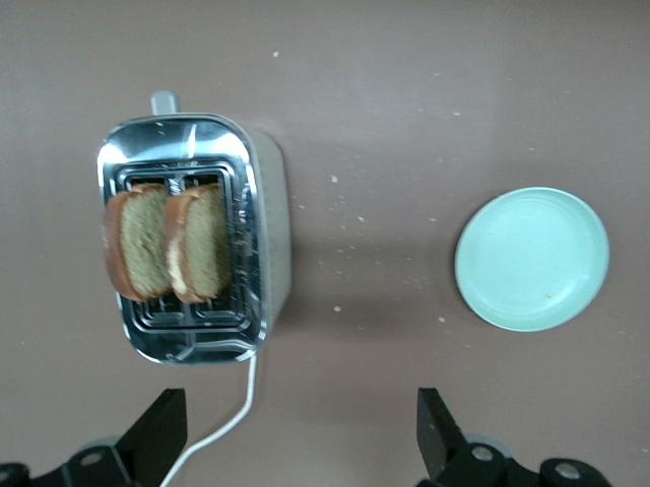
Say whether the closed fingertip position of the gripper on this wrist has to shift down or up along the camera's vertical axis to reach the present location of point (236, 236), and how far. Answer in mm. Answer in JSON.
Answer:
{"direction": "up", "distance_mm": 73}

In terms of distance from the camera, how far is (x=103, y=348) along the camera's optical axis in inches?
23.76

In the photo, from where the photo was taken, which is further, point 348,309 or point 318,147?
point 348,309

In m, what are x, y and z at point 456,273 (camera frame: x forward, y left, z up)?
(0.533, -0.174, -0.035)

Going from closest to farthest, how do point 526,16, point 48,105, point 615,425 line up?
1. point 526,16
2. point 48,105
3. point 615,425

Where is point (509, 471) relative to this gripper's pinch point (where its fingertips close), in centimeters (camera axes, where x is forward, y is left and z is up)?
(-6.6, -5.6, 0.6)

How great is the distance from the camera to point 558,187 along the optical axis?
20.66 inches

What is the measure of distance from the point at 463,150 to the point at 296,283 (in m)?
0.29

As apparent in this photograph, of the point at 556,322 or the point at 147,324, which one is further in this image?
the point at 556,322

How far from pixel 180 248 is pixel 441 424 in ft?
0.87

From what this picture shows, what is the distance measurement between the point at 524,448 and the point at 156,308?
0.58m

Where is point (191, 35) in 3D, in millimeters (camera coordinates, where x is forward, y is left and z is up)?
(508, 178, 277)

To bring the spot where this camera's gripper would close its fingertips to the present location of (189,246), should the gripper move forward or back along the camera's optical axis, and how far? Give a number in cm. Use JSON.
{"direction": "forward", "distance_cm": 17.2}

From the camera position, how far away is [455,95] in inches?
19.99

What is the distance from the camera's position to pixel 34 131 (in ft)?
1.78

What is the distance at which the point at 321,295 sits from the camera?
0.57 metres

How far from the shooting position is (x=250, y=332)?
1.289ft

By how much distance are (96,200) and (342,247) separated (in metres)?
0.36

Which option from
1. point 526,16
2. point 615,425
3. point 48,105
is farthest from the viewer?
point 615,425

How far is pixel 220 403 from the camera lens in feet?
2.00

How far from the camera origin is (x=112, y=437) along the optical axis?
2.079 ft

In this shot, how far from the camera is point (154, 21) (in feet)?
1.66

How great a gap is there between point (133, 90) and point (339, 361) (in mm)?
477

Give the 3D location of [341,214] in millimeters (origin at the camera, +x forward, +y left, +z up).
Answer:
(545, -18, 46)

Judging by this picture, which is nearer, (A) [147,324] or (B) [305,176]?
(A) [147,324]

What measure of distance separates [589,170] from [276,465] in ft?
2.08

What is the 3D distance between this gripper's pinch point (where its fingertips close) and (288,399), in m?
0.47
